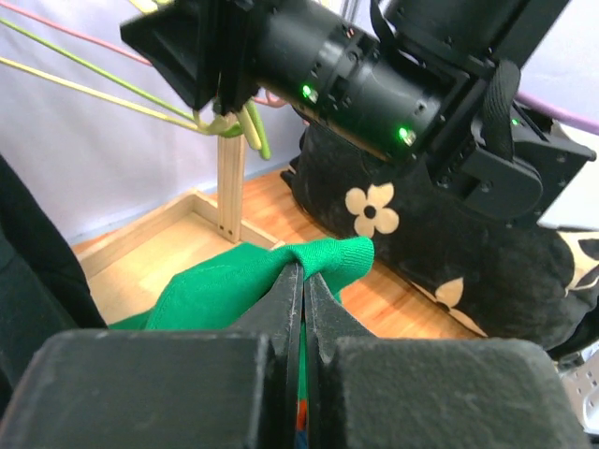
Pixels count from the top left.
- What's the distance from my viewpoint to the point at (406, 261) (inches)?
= 25.4
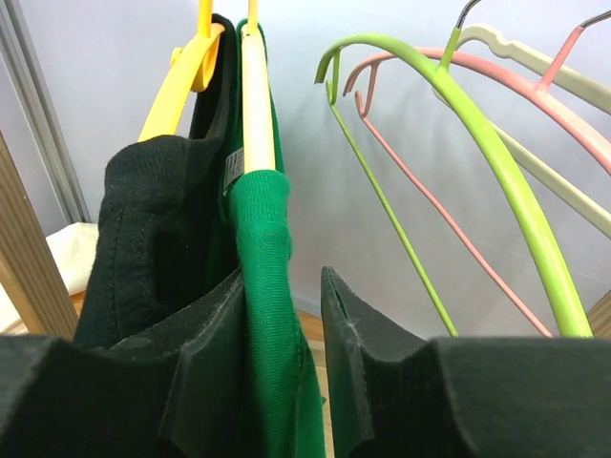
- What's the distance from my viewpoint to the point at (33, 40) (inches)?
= 21.1
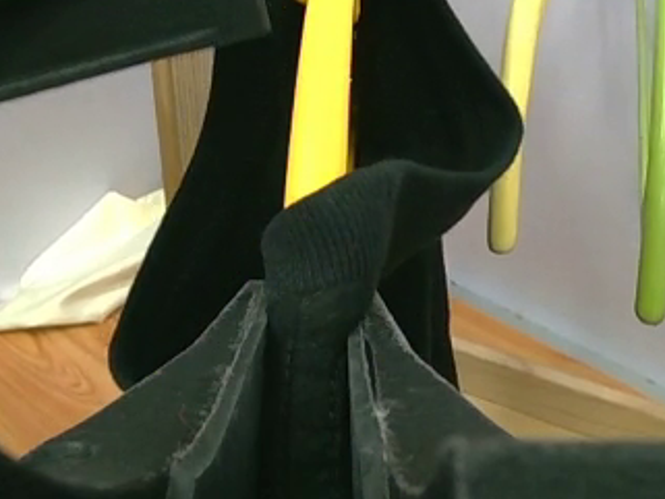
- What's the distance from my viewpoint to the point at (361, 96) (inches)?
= 8.1
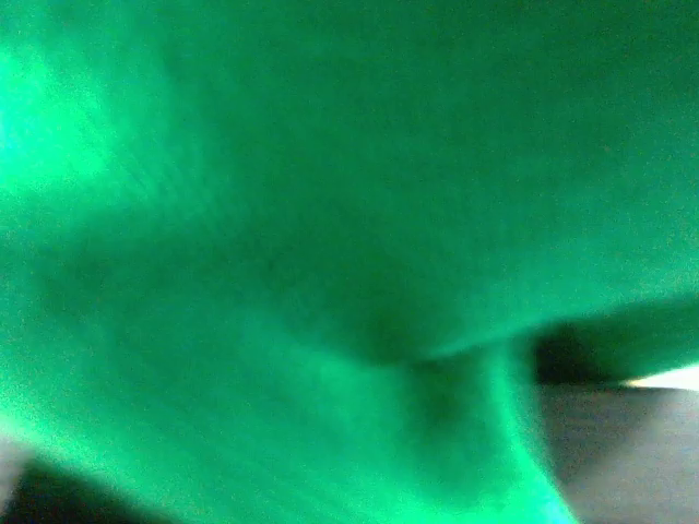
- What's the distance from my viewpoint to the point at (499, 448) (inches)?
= 1.2
